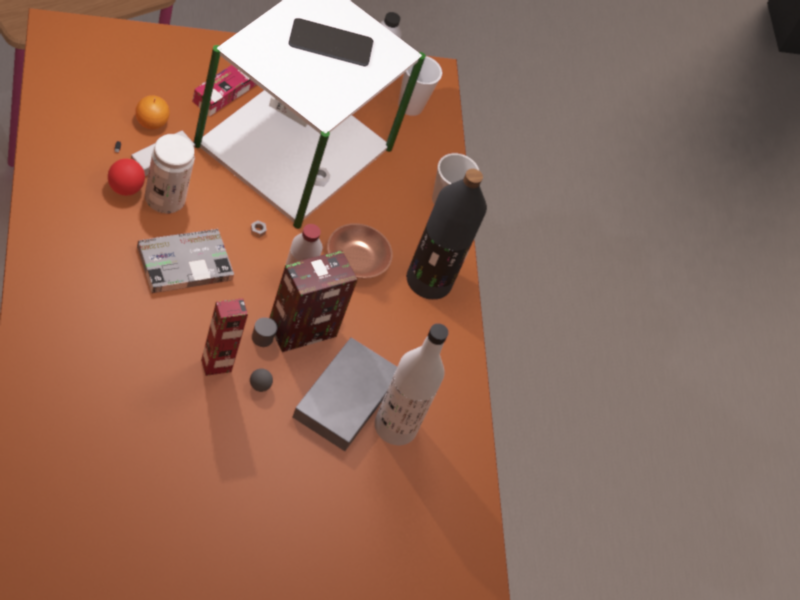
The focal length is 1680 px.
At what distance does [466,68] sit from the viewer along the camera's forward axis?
15.435 ft

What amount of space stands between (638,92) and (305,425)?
2.29 meters

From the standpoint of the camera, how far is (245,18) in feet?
15.15

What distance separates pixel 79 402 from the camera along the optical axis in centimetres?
276.2

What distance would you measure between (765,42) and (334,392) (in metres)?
2.69

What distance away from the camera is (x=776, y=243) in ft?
15.11

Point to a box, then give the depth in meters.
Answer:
(312, 300), 2.798 meters

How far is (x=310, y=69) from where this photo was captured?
2.93m

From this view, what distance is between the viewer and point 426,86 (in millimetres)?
3204

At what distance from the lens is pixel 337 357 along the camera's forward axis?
2.89 m

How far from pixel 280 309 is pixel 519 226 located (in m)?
1.66

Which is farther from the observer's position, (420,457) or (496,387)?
(496,387)

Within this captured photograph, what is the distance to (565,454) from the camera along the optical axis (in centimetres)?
405.6

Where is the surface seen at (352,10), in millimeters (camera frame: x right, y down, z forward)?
(-86, -524, 3035)

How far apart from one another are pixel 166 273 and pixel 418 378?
519 mm

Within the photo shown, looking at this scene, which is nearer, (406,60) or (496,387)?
(406,60)

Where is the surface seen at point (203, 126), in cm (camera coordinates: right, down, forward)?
(-36.0, -31.7, 306.8)
